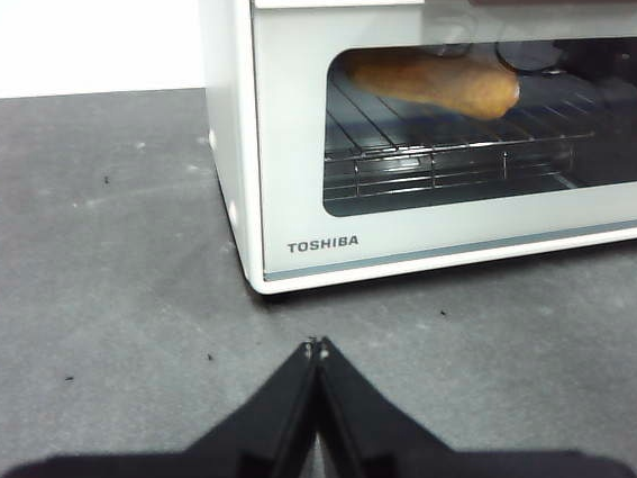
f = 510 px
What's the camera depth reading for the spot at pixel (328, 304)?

12.8 inches

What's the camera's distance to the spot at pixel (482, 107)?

12.5 inches

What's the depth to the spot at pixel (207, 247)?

14.8 inches

